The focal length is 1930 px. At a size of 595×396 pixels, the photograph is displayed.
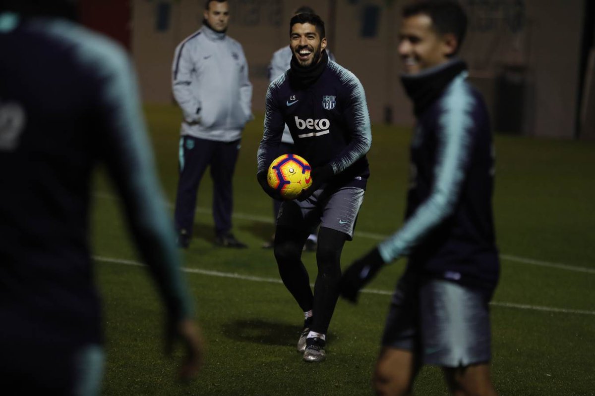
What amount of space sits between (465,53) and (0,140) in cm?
5191

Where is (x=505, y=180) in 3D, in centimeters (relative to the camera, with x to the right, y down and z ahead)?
(378, -31, 3509)

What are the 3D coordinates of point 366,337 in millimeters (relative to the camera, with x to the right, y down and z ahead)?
(508, 1037, 14297)

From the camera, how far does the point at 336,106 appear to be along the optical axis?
13164 millimetres

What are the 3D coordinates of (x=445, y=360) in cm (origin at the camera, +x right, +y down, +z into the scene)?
(58, 64, 760)

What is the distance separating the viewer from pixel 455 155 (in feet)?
23.5

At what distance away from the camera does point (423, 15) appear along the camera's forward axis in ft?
24.7

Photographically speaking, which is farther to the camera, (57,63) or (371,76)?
(371,76)

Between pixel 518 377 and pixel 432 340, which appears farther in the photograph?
pixel 518 377

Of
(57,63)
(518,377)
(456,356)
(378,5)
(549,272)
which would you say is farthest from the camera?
(378,5)

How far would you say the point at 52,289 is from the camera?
524 cm

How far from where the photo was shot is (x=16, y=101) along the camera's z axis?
505 centimetres

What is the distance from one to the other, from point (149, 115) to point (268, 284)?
42.0m

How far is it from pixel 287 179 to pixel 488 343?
5.48 metres

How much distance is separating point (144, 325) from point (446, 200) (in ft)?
24.7

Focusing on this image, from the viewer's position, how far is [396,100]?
60312 mm

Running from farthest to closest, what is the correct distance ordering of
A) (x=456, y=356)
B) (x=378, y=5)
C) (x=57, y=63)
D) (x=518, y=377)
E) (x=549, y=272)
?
1. (x=378, y=5)
2. (x=549, y=272)
3. (x=518, y=377)
4. (x=456, y=356)
5. (x=57, y=63)

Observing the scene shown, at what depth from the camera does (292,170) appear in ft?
43.0

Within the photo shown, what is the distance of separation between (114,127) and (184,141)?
16.1 metres

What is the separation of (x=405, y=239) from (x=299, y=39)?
239 inches

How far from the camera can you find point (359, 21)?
199 feet

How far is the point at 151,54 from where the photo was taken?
70.6 metres

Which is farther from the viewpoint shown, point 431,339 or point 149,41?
point 149,41
